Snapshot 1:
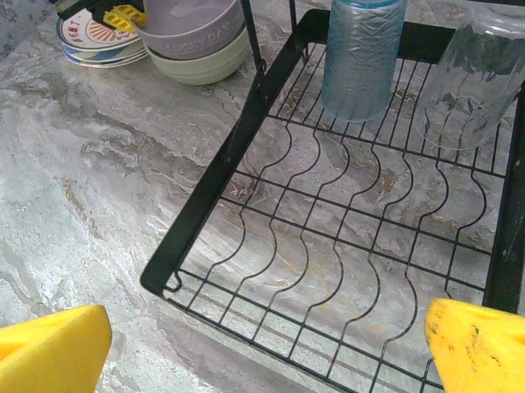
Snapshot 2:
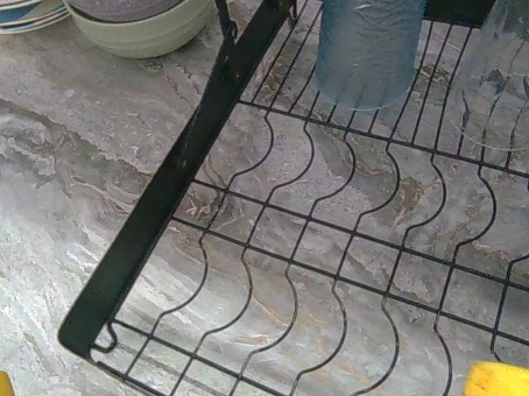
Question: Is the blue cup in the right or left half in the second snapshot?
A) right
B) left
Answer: A) right

